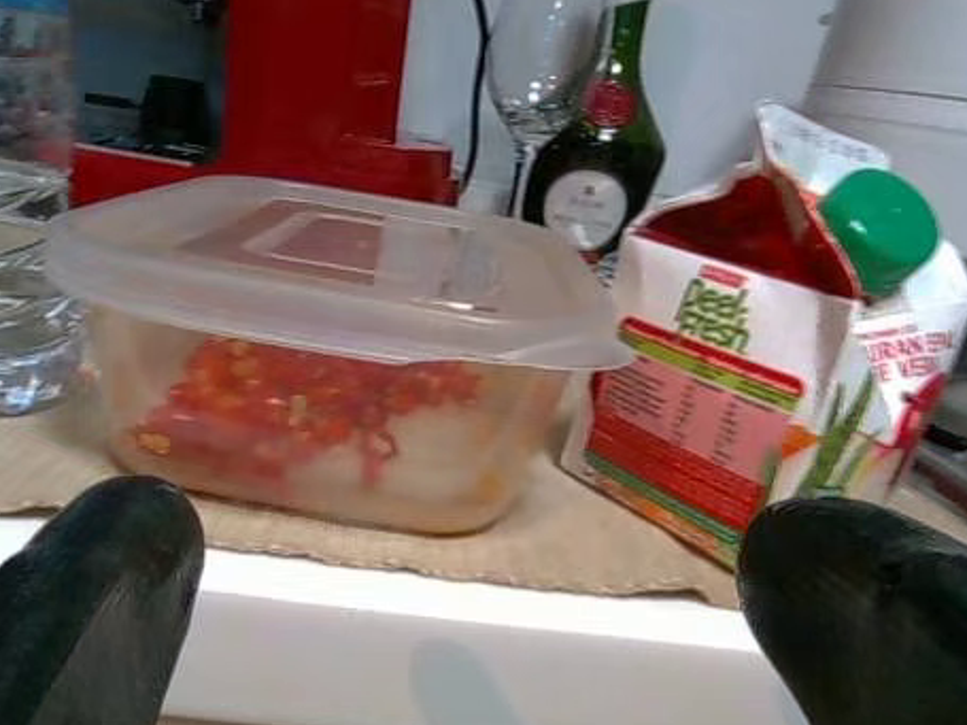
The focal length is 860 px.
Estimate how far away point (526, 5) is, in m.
0.51
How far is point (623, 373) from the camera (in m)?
0.21
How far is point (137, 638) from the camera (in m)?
0.08
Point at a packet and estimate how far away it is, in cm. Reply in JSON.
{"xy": [778, 381], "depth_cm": 18.5}
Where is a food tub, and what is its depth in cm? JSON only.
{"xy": [349, 358], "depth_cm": 18.2}
